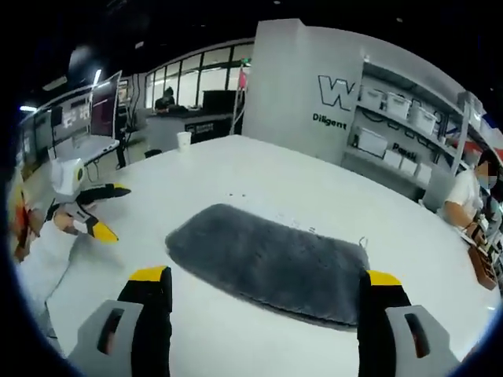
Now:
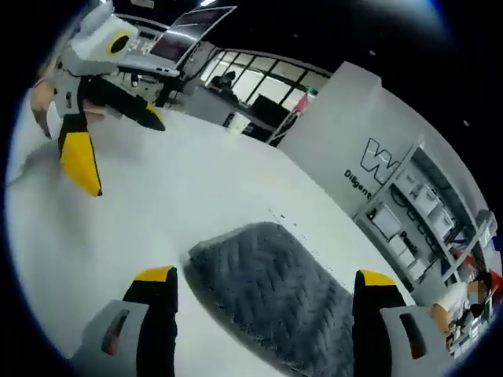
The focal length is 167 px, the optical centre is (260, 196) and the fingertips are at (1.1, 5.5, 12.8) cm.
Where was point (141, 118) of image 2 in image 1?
[115, 196]
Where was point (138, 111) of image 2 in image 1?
[111, 194]
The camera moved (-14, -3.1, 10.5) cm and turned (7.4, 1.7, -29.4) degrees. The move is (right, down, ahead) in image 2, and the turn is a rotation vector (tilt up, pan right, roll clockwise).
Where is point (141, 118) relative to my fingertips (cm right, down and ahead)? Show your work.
Match in image 1: (115, 196)
Lens distortion: too large to triangulate
Depth ~ 16.2 cm
Right of the camera ~ -15.8 cm
Down from the camera ~ -10.3 cm
From the fingertips = (right, down, depth) - fingertips = (-15.8, -10.3, 16.2) - (1.1, 5.5, 12.8) = (-16.9, -15.8, 3.4) cm
Would closing now pinch that exact spot? no
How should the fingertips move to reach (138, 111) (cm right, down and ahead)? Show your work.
Match in image 1: (111, 194)
Lens distortion: too large to triangulate
Depth ~ 15.3 cm
Right of the camera ~ -16.0 cm
Down from the camera ~ -11.1 cm
From the fingertips = (right, down, depth) - fingertips = (-16.0, -11.1, 15.3) - (1.1, 5.5, 12.8) = (-17.1, -16.6, 2.5) cm
Would closing now pinch that exact spot? no
